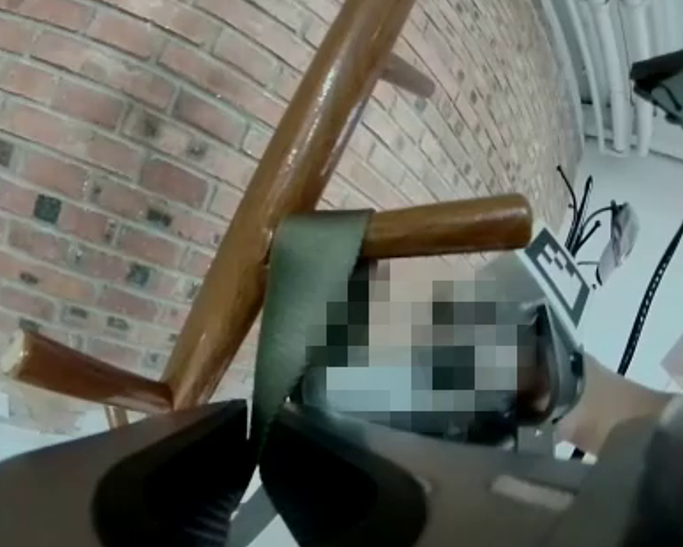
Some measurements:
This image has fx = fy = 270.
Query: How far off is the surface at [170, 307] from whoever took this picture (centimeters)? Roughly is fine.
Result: 41 cm
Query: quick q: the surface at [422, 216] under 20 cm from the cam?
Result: yes
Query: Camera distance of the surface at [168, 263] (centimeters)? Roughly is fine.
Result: 38 cm
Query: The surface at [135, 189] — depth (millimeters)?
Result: 309 mm
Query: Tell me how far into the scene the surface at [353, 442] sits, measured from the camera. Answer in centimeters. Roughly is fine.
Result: 7 cm
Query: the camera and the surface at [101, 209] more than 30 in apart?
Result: no
